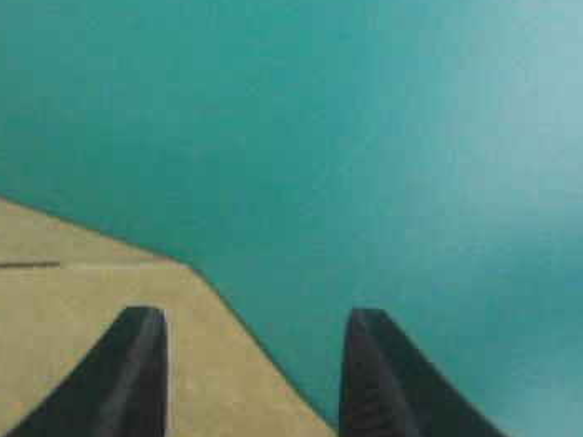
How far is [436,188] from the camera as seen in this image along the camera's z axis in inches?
9.20

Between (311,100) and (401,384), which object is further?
(311,100)

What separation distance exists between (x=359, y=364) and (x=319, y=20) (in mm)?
160

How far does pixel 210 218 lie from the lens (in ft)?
0.87

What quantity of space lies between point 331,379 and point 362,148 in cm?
6.9

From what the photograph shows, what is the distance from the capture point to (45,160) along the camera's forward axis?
0.962 ft

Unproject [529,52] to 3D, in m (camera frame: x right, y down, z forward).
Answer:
(0.063, -0.045, 0.222)

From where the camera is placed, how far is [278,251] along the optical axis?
255 millimetres

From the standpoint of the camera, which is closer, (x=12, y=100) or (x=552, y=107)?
(x=552, y=107)

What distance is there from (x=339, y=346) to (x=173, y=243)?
0.214 feet

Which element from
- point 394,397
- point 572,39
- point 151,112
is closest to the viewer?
point 394,397

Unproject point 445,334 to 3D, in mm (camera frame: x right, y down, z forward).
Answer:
(42, 32, 234)

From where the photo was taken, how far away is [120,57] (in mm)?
279

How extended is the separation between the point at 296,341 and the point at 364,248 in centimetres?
3.6

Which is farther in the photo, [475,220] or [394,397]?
[475,220]

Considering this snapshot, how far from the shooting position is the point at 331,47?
246 millimetres

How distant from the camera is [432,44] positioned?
9.15 inches

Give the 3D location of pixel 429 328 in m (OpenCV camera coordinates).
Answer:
(0.038, 0.030, 0.236)

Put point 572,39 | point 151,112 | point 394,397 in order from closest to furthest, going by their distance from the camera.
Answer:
point 394,397
point 572,39
point 151,112

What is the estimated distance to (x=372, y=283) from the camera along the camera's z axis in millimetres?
243

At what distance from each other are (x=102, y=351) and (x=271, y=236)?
15.5 cm

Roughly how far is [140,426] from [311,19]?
0.17 m

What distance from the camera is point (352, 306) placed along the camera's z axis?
246 mm
